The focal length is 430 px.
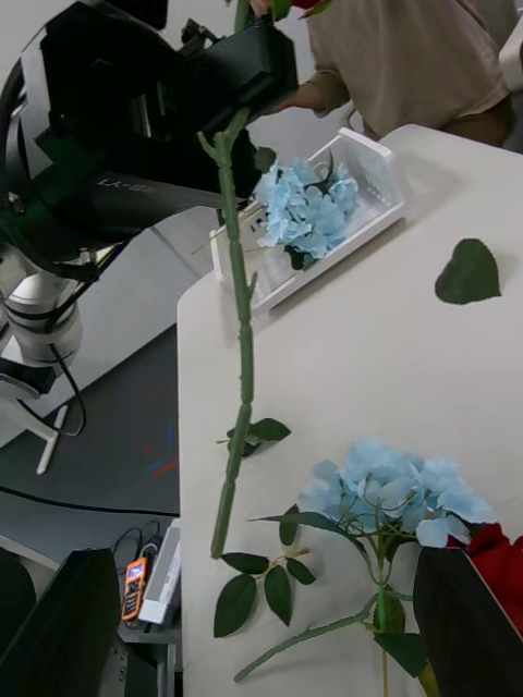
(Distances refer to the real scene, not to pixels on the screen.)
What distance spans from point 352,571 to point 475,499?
0.165m

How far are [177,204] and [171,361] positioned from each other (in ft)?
8.141

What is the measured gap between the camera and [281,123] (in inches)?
91.79

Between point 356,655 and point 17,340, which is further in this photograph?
point 17,340

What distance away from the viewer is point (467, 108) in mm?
1161

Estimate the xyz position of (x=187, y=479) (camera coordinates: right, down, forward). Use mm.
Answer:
(-106, 203, 668)

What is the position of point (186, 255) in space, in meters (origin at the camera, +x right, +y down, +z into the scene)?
(-0.415, -0.568, 2.567)

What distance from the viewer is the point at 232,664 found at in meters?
0.437

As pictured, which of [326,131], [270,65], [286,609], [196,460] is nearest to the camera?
[270,65]

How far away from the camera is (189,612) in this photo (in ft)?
1.676

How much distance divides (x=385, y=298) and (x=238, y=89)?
52.5 centimetres

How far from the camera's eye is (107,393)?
292.4cm

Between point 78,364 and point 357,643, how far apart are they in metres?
2.966

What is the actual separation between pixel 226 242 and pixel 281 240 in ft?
0.728

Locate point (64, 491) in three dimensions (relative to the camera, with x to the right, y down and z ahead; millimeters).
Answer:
(-1094, 812, 2435)

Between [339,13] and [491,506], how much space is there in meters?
1.251

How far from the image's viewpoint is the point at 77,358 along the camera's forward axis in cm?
298.5

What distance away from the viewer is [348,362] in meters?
0.620

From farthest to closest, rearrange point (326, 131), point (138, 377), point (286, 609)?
point (138, 377)
point (326, 131)
point (286, 609)

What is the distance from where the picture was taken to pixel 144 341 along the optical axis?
297.7 centimetres

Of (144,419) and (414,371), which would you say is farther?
(144,419)

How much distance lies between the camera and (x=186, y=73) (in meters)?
0.192

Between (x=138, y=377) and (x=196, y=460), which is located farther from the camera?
(x=138, y=377)
